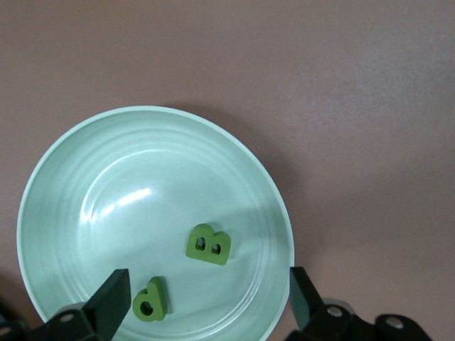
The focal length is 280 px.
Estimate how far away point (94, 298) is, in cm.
11.7
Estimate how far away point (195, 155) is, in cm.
19.7
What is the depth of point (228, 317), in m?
0.203
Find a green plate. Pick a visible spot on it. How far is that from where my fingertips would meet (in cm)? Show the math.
Where the fingertips would meet: pixel (210, 271), depth ≈ 16.4 cm
Green plate: pixel (119, 192), depth ≈ 21.1 cm
Ahead = object depth − fingertip depth = 21.1 − 16.4 = 4.7 cm
Right of the fingertips ≈ -7.4 cm
Down from the fingertips ≈ -4.4 cm
Straight-line distance = √(ahead² + right² + down²) = √(4.7² + (-7.4)² + (-4.4)²) = 9.8 cm
